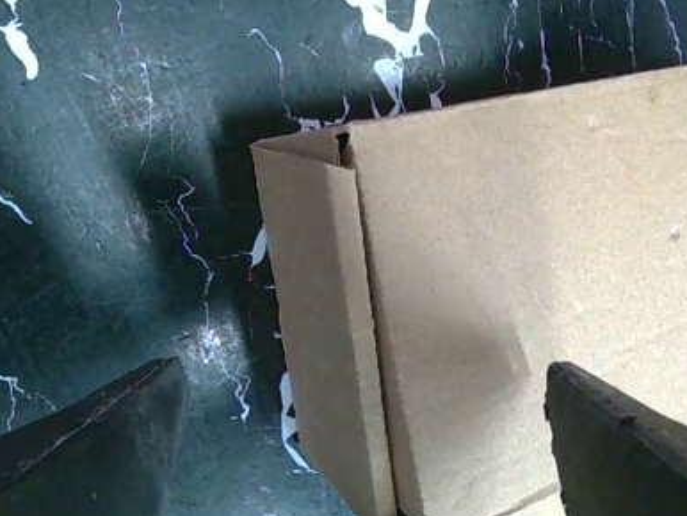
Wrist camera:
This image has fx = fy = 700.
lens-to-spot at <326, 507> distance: 21.4 centimetres
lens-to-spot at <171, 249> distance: 17.5 centimetres
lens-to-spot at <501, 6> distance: 20.2 centimetres
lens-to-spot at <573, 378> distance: 13.1 centimetres
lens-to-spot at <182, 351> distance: 18.2 centimetres
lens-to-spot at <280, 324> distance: 18.4 centimetres
